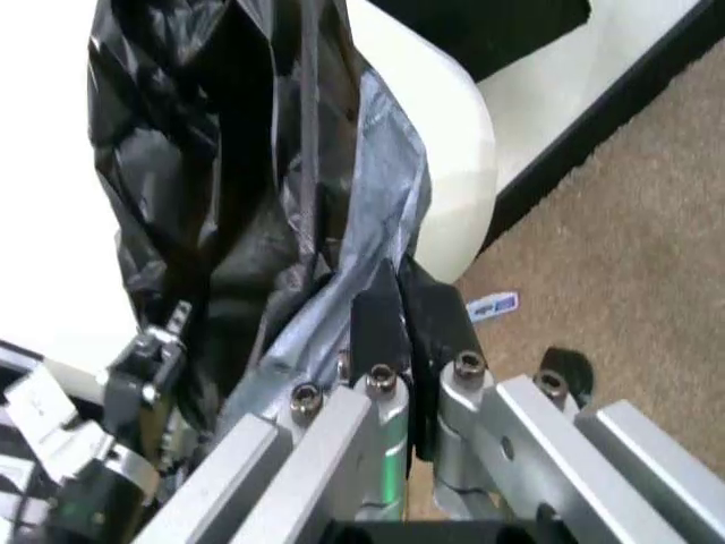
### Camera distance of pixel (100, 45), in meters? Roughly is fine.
0.23 m.

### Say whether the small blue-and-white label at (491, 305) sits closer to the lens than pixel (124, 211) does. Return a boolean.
false

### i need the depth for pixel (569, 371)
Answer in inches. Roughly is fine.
Roughly 17 in from the viewpoint.

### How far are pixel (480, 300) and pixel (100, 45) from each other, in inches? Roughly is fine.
Straight line: 20 in.

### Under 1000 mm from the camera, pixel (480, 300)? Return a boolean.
true

